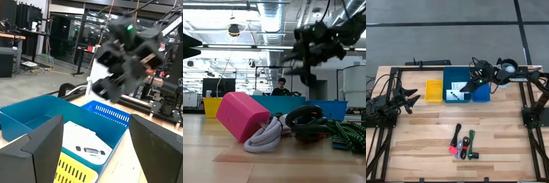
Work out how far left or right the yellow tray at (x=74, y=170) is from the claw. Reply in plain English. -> Close to 2.5 cm left.
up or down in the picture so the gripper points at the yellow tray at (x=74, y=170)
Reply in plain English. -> Down, as the camera sees it.
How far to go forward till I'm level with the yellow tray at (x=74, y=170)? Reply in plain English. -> 11.4 cm forward.
